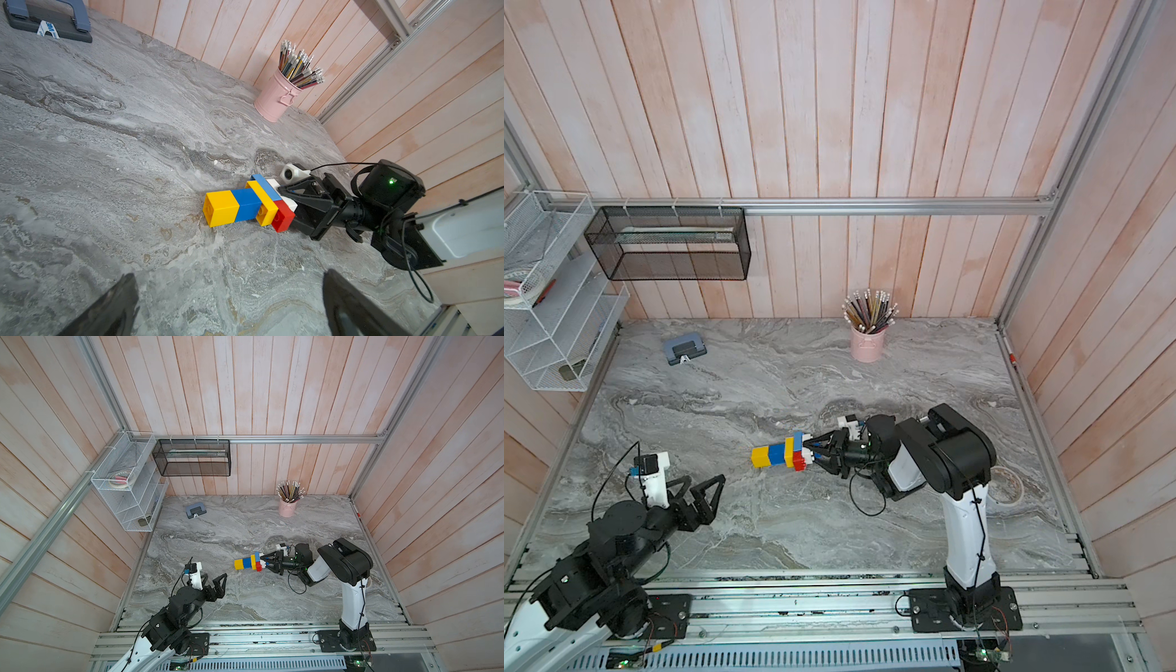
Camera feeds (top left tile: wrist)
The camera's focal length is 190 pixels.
my fingertips and the blue block at pixel (246, 203): how far apart? A rough figure will do. Answer: approximately 0.16 meters
